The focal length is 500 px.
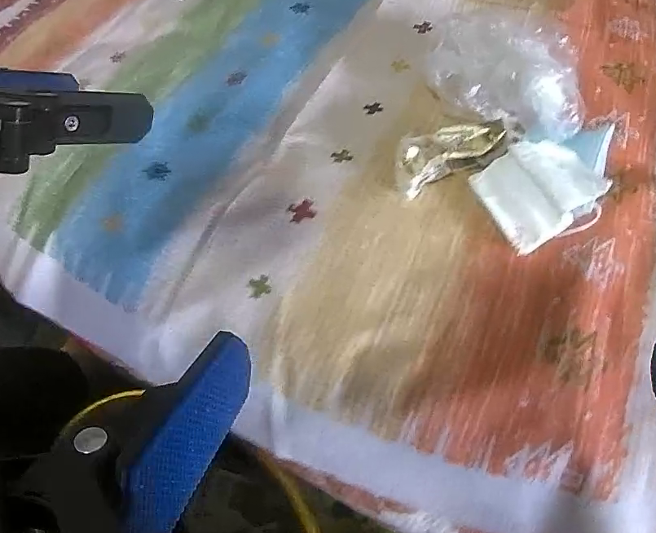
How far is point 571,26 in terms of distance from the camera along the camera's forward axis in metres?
0.396

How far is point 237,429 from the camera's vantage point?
12.01 inches

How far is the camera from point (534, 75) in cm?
30.5

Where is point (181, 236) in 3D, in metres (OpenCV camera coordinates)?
(-0.107, -0.019, 0.353)

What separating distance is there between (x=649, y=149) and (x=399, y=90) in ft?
0.692

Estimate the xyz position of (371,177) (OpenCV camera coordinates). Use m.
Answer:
(0.030, -0.062, 0.347)

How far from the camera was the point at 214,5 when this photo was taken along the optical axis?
521mm

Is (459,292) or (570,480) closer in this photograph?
(570,480)

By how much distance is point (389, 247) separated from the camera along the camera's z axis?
0.316 m

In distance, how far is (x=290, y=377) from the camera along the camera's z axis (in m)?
0.291

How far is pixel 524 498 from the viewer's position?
0.236 meters

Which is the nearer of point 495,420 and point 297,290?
point 495,420

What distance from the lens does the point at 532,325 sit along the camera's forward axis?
0.890ft

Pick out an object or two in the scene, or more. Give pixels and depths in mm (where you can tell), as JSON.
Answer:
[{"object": "crumpled gold wrapper", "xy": [451, 156], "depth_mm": 315}, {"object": "crumpled clear plastic bag", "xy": [496, 67]}, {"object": "white-blue face mask", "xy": [545, 189], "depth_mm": 285}]

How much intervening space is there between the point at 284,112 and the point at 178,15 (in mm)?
252

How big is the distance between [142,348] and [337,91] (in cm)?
25.5

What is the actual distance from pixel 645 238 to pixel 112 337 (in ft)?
1.254

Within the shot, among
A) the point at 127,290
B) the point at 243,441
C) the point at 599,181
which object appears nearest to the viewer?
the point at 599,181
